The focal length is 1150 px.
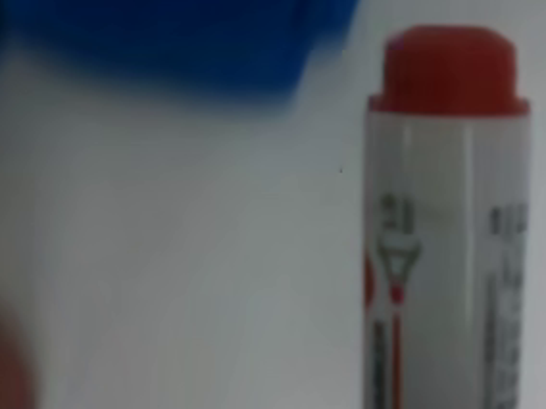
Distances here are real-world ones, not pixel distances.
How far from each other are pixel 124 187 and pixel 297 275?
0.173ft

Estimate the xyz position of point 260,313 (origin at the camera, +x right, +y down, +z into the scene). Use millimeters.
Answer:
(-3, 29, 312)

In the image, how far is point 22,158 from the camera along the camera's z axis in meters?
0.324

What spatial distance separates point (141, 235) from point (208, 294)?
2.5cm

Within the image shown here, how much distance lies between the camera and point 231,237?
318 mm

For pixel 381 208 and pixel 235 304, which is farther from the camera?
pixel 235 304

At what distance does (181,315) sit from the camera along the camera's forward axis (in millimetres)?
313

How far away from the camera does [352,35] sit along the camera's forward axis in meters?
0.324

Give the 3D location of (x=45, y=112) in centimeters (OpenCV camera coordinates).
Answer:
(-6.1, -2.5, 32.6)

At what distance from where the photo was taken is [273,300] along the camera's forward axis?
31.2 centimetres

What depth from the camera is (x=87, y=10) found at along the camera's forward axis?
295 mm

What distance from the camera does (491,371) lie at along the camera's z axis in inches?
4.10

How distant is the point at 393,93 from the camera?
105mm

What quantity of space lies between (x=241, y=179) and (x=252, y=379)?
0.180 ft

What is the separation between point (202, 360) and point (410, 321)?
8.25 inches

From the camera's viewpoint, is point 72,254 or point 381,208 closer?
point 381,208

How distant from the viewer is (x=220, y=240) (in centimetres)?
31.8

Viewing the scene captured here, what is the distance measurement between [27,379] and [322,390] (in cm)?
7.6

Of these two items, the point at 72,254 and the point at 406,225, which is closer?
the point at 406,225

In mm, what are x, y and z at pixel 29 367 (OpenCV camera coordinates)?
(-63, 43, 312)

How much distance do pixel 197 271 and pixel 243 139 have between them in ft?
0.127
